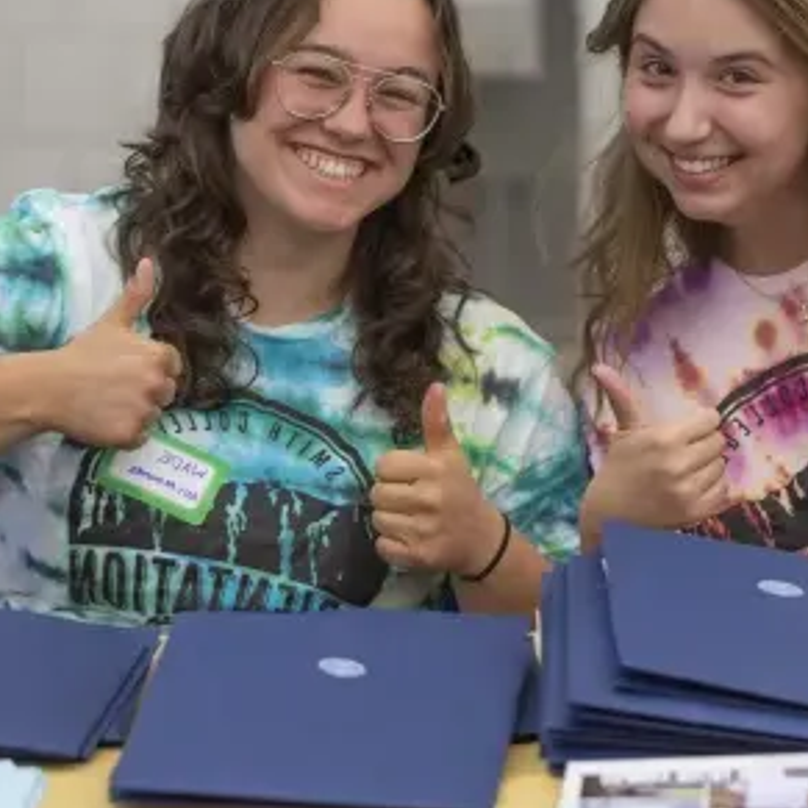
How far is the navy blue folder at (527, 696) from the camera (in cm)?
173.2
